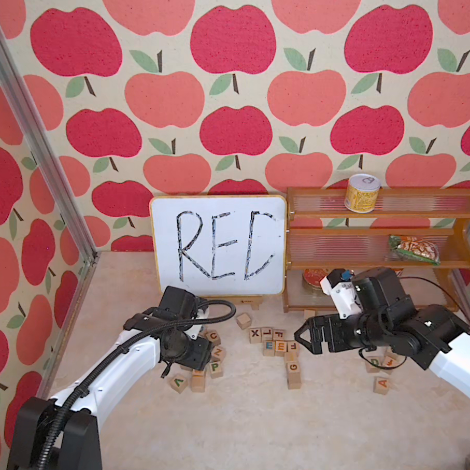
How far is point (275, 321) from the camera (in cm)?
106.9
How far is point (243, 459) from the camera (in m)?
0.833
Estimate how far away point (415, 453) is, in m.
0.835
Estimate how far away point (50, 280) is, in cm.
103.7
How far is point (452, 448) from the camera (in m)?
0.854
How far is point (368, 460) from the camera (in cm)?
83.2
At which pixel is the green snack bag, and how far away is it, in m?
(416, 247), 0.955 m
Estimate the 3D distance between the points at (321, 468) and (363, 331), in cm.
37.8
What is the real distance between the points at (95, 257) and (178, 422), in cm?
64.7
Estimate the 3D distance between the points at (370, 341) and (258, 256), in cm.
46.6
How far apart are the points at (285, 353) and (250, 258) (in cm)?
26.5
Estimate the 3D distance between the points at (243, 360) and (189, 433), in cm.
22.1
